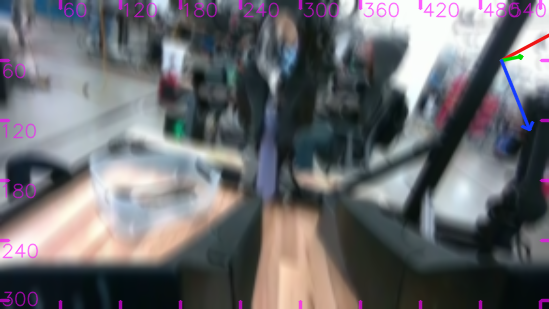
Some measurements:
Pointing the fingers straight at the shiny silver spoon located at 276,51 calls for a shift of 0.01 m left and 0.06 m up.
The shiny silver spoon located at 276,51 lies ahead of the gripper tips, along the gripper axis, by 0.15 m.
